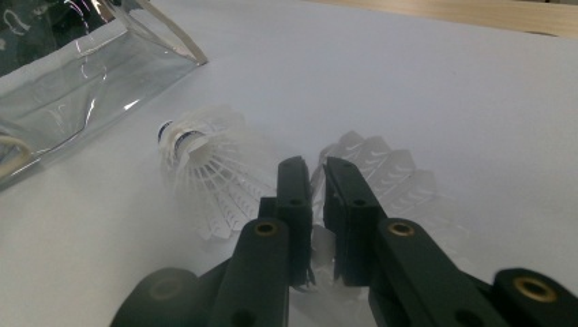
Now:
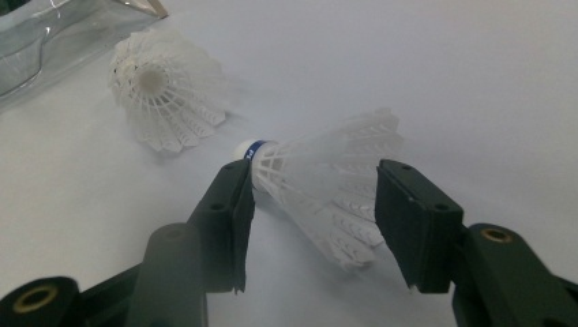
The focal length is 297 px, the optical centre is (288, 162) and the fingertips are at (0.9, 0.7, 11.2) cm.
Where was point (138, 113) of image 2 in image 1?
[184, 191]
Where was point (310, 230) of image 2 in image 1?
out of view
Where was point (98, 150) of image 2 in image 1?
[142, 224]
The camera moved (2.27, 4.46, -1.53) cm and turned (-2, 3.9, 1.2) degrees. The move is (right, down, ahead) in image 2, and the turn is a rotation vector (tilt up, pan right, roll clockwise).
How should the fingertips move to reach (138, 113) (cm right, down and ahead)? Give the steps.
Match in image 1: (184, 191)
Lens distortion: small
With the camera's turn undone = (184, 191) rotated by (2, -3.9, -1.2) degrees = (162, 184)
Shift in y = 184 - 113 = 71 px
Pixels from centre = 184 - 162 = 22 px
Depth = (focal length * move down - pixels from centre * move ahead) / shift = (297 * 4.46 - 22 * (-1.53)) / 71 = (1324.62 - (-33.66)) / 71 = 1358.28 / 71 = 19.1 cm
Right of the camera = (x - centre x) * depth / focal length = (138 - 288) * 19.1 / 297 = -9.6 cm
Down from the camera = (y - centre y) * depth / focal length = (113 - 162) * 19.1 / 297 = -3.2 cm
Offset = (right, down, depth) - fingertips = (-9.6, -3.2, 19.1) - (0.9, 0.7, 11.2) = (-10.5, -3.9, 7.9) cm
Between the fingers? no
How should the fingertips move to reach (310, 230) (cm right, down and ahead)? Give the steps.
Match in image 1: out of view, so can't triangulate
Depth ≈ 11.6 cm
Right of the camera = (x - centre x) * depth / focal length = (310 - 288) * 11.6 / 297 = 0.9 cm
Down from the camera = (y - centre y) * depth / focal length = (230 - 162) * 11.6 / 297 = 2.7 cm
Offset = (right, down, depth) - fingertips = (0.9, 2.7, 11.6) - (0.9, 0.7, 11.2) = (0.0, 2.0, 0.4) cm
Between the fingers? no
